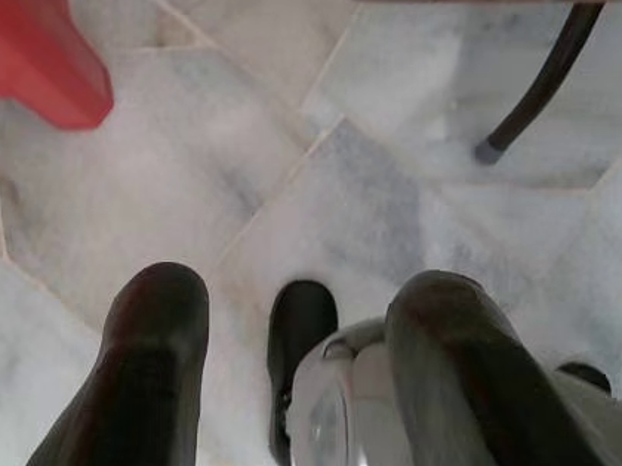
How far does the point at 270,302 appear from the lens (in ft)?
2.08

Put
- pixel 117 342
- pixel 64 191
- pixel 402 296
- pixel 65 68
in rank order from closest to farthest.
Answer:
pixel 117 342 < pixel 402 296 < pixel 65 68 < pixel 64 191

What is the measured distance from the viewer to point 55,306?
60.9cm

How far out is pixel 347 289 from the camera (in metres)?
0.64

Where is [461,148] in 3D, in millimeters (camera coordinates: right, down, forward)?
(158, -89, 663)

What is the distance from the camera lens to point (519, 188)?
667mm

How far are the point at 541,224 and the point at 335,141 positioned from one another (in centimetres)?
23.8

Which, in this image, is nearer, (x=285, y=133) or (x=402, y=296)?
(x=402, y=296)

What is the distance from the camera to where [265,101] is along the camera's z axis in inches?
25.47

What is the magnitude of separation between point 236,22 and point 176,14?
2.50 inches

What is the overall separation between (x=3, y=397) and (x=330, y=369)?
43.7 centimetres

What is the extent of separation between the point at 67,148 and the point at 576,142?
54.3cm

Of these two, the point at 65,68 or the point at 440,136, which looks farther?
the point at 440,136

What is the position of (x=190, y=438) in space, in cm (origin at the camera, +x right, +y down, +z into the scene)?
(-1.6, 2.8, 7.8)

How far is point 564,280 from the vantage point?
2.188ft

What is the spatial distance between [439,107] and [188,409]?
2.049ft

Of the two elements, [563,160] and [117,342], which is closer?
[117,342]

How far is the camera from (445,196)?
65.9cm

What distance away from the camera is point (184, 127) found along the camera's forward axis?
0.64 meters

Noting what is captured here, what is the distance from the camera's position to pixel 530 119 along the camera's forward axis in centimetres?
58.4

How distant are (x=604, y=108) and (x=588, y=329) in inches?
9.34

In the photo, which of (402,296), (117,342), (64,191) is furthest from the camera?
(64,191)

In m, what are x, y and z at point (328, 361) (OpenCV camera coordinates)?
(0.009, 0.075, 0.348)
